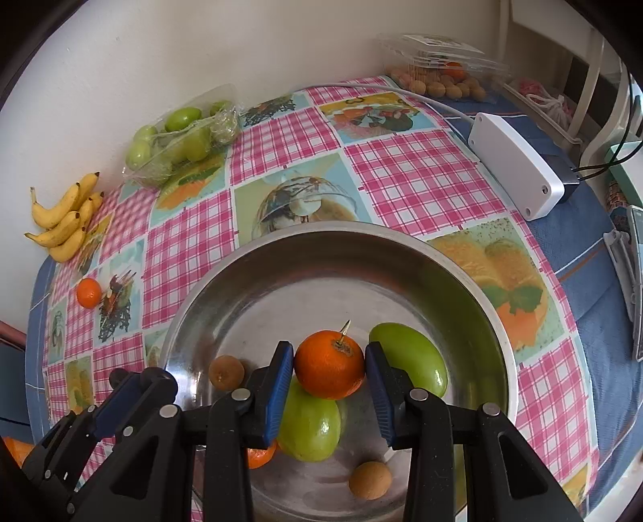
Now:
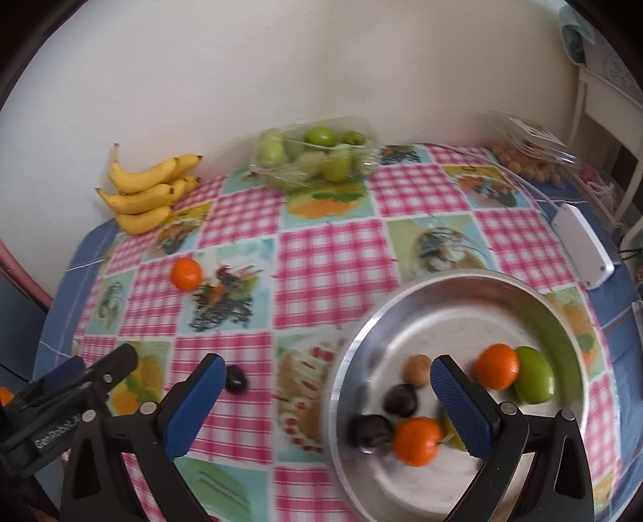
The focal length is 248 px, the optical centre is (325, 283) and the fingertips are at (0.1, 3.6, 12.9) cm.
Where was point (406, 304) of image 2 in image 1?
[225, 285]
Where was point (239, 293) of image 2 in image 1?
[122, 300]
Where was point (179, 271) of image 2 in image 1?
[81, 292]
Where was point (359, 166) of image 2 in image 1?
[214, 137]
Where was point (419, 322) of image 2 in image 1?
[251, 302]
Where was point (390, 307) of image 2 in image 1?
[200, 292]
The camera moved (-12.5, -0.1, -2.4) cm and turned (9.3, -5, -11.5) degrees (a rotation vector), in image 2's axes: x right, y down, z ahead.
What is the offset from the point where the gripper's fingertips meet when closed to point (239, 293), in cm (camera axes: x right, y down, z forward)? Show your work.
Match in image 1: (122, 300)
Lens distortion: too large to triangulate
Depth ≈ 25.6 cm
Right of the camera ≈ -9.4 cm
Down from the camera ≈ 1.1 cm
Offset = (right, down, depth) - fingertips = (-9.4, 1.1, 25.6) - (0.1, 3.6, 12.9) = (-9.5, -2.5, 12.7) cm
Is that point where the fingertips would close? no
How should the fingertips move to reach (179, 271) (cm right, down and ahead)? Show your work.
Match in image 1: (81, 292)
Lens distortion: too large to triangulate
Depth ≈ 24.6 cm
Right of the camera ≈ -16.6 cm
Down from the camera ≈ -1.4 cm
Offset = (right, down, depth) - fingertips = (-16.6, -1.4, 24.6) - (0.1, 3.6, 12.9) = (-16.7, -5.0, 11.7) cm
Is that point where the fingertips would close? no
